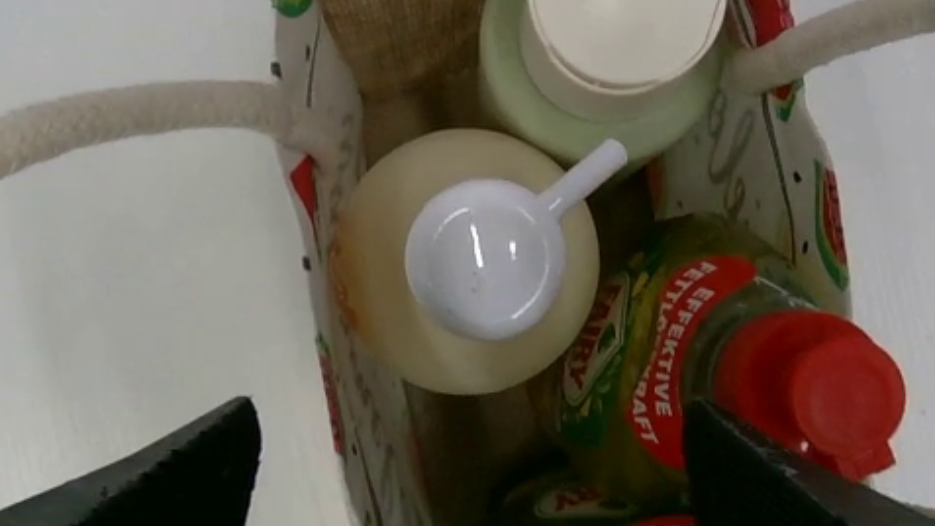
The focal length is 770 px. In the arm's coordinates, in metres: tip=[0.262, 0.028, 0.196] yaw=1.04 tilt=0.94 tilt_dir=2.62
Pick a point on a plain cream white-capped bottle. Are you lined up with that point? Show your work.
Plain cream white-capped bottle: pixel (467, 244)
Where the gripper would land if it went straight down: (473, 394)
Error right in the picture ≈ 0.001 m
Error up in the picture ≈ 0.031 m
Picture right, in the arm's axes = (cos(yaw), sin(yaw)) = (cos(1.04), sin(1.04)) = (0.506, 0.862)
Picture up, in the arm's axes = (-sin(yaw), cos(yaw)) = (-0.862, 0.506)
Move = error right * picture right + error up * picture up = 0.001 * (0.506, 0.862) + 0.031 * (-0.862, 0.506) = (-0.026, 0.017) m
New position = tip + move = (0.262, 0.028) + (-0.026, 0.017) = (0.236, 0.045) m
Distance to move = sqrt((-0.026)^2 + 0.017^2) = 0.031 m
Lined up (within 0.02 m)? 0.031 >= 0.02, so no
